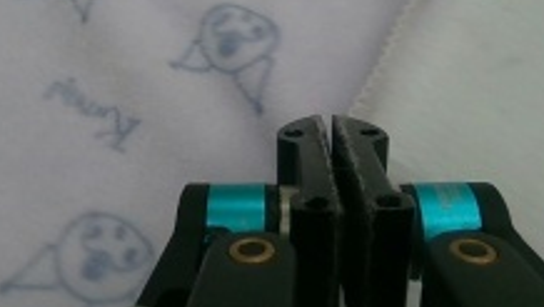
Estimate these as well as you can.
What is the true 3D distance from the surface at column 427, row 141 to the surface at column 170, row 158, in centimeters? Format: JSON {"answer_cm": 5.6}
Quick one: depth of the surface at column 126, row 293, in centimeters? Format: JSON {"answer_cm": 10.7}
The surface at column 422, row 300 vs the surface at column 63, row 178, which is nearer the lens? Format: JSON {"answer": "surface at column 422, row 300"}
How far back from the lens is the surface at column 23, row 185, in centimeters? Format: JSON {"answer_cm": 12.0}
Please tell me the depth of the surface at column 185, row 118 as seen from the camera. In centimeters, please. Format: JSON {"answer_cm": 12.5}
